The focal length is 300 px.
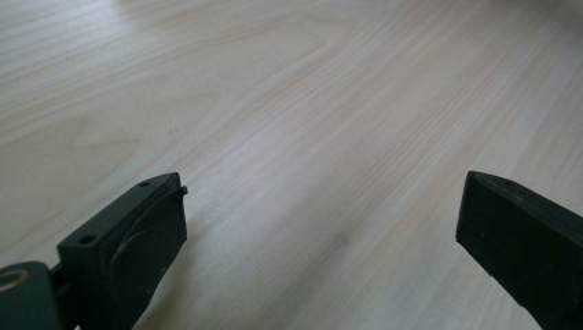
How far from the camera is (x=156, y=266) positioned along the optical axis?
0.246ft

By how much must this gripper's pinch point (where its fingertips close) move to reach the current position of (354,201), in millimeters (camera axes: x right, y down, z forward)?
(18, 9, 21)

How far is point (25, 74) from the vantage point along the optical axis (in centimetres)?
12.6

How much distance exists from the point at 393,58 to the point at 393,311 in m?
0.14

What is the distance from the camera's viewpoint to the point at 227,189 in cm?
12.4

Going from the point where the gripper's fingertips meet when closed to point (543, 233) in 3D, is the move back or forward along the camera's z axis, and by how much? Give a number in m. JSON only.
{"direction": "back", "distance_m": 0.049}

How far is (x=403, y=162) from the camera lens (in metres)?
0.15

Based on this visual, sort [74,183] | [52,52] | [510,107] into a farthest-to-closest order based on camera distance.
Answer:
[510,107]
[52,52]
[74,183]

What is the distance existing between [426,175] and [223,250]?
104 mm

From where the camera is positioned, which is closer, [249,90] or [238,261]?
[238,261]

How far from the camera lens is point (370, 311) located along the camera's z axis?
0.380ft

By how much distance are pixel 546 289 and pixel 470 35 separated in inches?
7.80

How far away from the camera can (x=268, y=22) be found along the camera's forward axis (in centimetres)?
17.0

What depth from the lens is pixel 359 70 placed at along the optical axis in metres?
0.17

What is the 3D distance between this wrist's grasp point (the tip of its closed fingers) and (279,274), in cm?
3.7

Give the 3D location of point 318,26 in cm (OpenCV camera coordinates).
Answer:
(1.6, -8.2, 17.7)

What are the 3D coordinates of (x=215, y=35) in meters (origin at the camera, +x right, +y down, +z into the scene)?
(-0.041, -0.069, 0.158)

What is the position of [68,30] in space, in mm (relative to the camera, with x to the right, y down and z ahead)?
(-105, -63, 139)

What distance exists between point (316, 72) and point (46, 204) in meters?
0.13

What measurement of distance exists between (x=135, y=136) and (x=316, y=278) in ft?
0.31

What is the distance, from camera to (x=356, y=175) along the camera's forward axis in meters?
0.14

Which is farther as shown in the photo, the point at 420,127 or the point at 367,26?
the point at 367,26

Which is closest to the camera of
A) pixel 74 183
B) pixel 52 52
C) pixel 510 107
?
pixel 74 183

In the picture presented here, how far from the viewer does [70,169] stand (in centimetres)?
11.4

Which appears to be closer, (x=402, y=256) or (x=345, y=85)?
(x=402, y=256)

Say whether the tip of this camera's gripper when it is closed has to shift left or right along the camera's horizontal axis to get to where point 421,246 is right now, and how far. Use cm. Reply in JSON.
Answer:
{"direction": "right", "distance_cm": 4.8}

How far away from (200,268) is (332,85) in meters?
0.11
